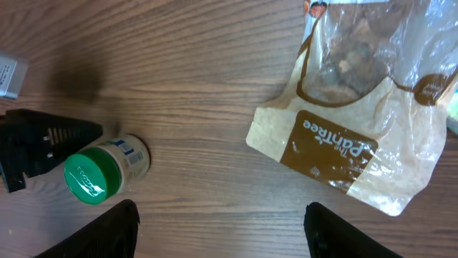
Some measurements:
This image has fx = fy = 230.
Should a stitched panorama frame go on the left or right edge to reveal more space on the packet at <351, 127>'s side of the gripper?
Answer: right
From the camera's view, which side of the gripper is the packet at <351, 127> on, right or left?
Answer: right
